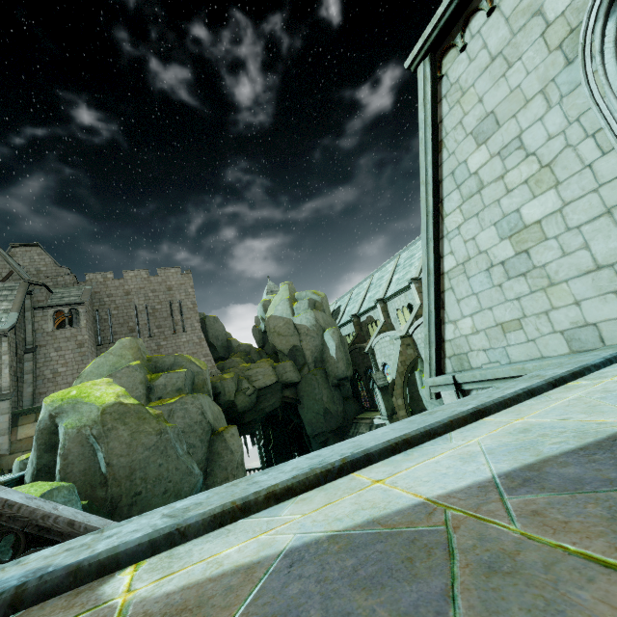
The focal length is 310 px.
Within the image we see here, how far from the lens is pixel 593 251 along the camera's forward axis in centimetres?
412

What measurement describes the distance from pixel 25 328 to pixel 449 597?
33.6 m

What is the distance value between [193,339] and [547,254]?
3157 centimetres

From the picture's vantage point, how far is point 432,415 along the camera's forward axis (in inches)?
101

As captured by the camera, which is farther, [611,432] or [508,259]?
[508,259]

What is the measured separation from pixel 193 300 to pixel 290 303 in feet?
35.4

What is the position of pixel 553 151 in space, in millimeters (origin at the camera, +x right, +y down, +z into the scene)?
(3467, -2214, 4359)

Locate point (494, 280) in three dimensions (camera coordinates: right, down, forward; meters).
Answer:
(3.25, -0.50, 5.40)

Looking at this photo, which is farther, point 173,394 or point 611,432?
point 173,394

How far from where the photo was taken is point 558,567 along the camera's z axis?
77cm

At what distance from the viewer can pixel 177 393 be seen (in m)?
19.5

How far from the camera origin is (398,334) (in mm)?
28500

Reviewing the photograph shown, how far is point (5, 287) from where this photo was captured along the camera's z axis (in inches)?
987

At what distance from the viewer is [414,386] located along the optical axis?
84.4 ft

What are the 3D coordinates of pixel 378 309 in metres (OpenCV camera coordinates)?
(7.96, 0.16, 35.12)

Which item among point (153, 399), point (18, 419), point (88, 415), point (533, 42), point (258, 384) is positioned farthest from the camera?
point (258, 384)

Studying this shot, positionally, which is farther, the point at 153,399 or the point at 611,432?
the point at 153,399

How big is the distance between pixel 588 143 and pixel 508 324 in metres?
2.74

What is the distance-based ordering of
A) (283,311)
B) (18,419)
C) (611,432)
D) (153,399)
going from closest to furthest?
(611,432)
(153,399)
(18,419)
(283,311)

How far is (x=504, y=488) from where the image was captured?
1.23 meters

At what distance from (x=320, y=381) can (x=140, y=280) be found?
21.4 meters

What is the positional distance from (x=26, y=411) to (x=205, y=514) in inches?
1056

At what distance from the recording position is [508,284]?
5.19m
